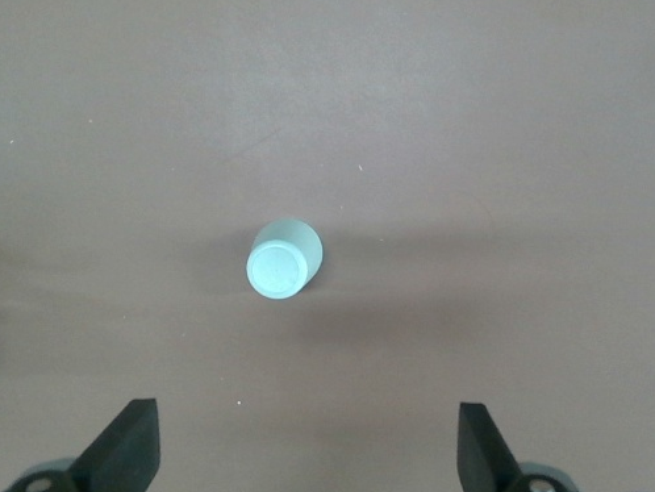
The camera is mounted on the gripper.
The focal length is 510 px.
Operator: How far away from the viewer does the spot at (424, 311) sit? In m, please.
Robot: The camera is 0.55 m from the spot at (424, 311).
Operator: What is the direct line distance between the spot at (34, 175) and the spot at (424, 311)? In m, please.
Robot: 0.44 m or so.
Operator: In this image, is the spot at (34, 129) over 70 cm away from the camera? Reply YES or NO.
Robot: NO
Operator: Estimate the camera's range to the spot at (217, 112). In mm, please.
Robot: About 526 mm.
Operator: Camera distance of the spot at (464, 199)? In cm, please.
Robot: Depth: 53 cm.
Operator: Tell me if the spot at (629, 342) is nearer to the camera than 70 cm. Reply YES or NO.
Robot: YES
